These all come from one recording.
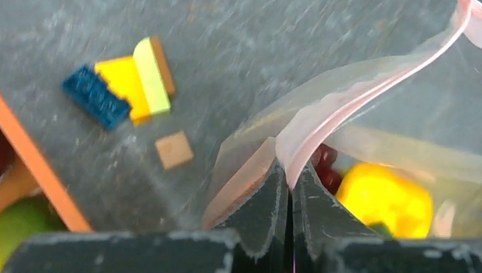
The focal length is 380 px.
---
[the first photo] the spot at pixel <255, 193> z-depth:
0.104 m.
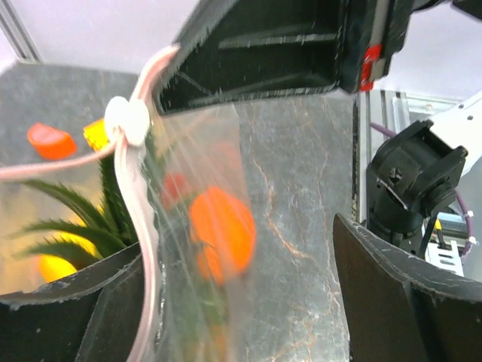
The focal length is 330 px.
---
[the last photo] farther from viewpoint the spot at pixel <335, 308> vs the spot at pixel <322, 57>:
The spot at pixel <335, 308>.
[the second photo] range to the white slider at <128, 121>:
0.113 m.
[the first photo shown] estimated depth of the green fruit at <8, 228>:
0.304 m.
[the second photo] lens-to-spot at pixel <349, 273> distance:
0.116 m.
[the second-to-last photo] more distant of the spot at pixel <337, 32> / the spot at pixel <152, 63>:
The spot at pixel <337, 32>.
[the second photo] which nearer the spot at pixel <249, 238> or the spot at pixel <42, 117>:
The spot at pixel <249, 238>.
